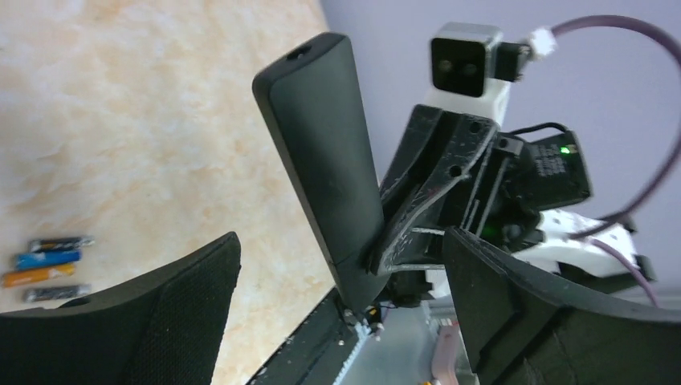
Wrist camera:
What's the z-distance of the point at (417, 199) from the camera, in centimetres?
20.0
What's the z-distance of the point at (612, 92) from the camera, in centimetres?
67.4
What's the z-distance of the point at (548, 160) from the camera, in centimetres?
26.7
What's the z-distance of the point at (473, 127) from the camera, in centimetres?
22.1
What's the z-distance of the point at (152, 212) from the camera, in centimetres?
36.2
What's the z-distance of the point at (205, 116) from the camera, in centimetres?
45.0
